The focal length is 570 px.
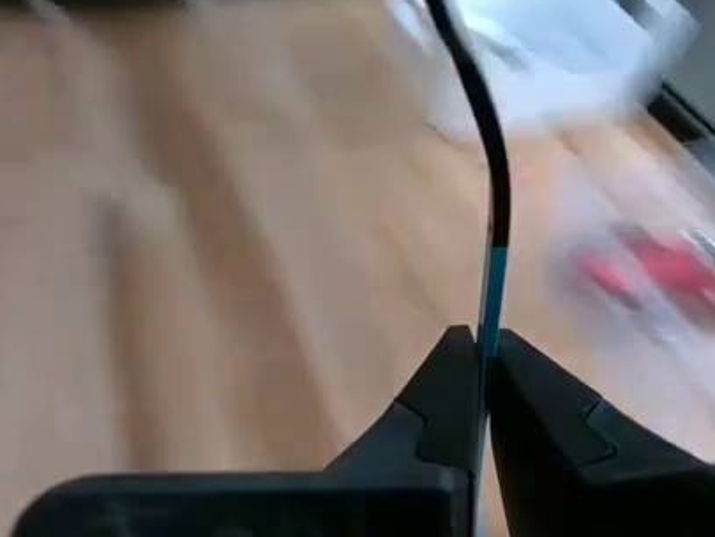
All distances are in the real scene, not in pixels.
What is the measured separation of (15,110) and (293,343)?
0.257 meters

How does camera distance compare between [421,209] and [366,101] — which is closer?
[421,209]

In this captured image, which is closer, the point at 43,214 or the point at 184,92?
the point at 43,214

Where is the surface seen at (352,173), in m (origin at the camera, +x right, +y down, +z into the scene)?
(-0.002, -0.062, 0.377)

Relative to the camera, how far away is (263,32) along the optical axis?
476mm

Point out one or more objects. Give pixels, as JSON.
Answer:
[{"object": "fork", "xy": [466, 57]}]

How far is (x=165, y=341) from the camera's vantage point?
297 mm

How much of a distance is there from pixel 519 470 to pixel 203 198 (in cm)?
31.1

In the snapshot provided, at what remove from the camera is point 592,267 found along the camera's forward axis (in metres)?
0.335

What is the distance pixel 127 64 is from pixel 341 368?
0.966 feet

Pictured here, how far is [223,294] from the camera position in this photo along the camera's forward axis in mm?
315

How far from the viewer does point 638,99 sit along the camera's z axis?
43.3 cm

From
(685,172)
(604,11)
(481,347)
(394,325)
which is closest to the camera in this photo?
(481,347)

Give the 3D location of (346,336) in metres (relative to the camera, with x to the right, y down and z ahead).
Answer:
(-0.004, 0.035, 0.302)

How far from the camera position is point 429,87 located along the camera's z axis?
0.390 m

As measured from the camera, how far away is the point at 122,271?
322mm

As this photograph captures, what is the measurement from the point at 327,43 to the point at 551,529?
464 millimetres

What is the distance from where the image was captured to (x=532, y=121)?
0.400 m
